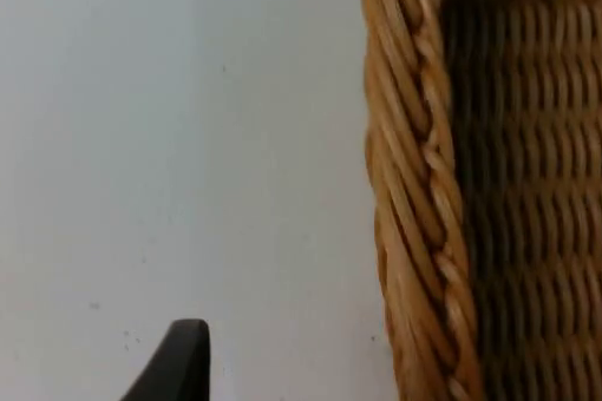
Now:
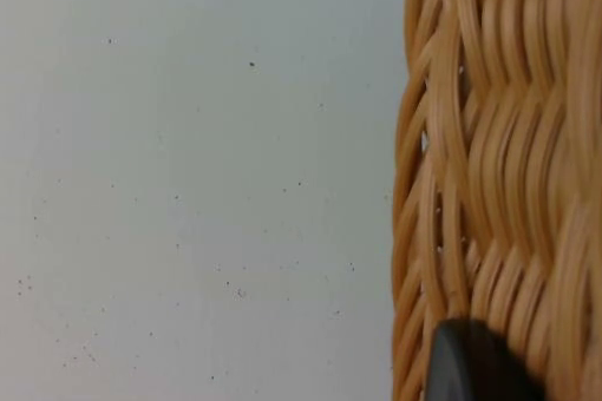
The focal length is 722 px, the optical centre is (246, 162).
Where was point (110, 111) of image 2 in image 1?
[225, 116]
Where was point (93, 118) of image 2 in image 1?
[206, 125]
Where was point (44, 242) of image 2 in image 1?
[153, 272]
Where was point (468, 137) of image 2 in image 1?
moved
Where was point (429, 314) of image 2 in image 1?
moved
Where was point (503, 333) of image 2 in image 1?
on the gripper
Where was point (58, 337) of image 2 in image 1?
hidden
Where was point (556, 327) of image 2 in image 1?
moved
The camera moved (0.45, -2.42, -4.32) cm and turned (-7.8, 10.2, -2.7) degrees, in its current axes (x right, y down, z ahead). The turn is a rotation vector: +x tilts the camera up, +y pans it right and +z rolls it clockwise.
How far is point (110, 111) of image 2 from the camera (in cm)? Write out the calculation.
Same point in image 1: (225, 116)
Lens distortion: small
Without the rotation = (225, 116) rotated by (7.8, -10.2, 2.7) degrees = (97, 9)
Disparity in y = 9 - 111 = -102 px
Pixels from centre = 9 - 162 = -153 px
Depth = (focal length * move down - pixels from centre * move ahead) / disparity = (722 * (-2.42) - (-153) * (-4.32)) / (-102) = (-1747.24 - 660.96) / (-102) = -2408.2 / (-102) = 23.6 cm
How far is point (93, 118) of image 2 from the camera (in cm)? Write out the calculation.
Same point in image 1: (206, 125)
Lens distortion: small
Without the rotation = (206, 125) rotated by (7.8, -10.2, 2.7) degrees = (77, 18)
Disparity in y = 18 - 118 = -100 px
Pixels from centre = 18 - 162 = -144 px
Depth = (focal length * move down - pixels from centre * move ahead) / disparity = (722 * (-2.42) - (-144) * (-4.32)) / (-100) = (-1747.24 - 622.08) / (-100) = -2369.32 / (-100) = 23.7 cm
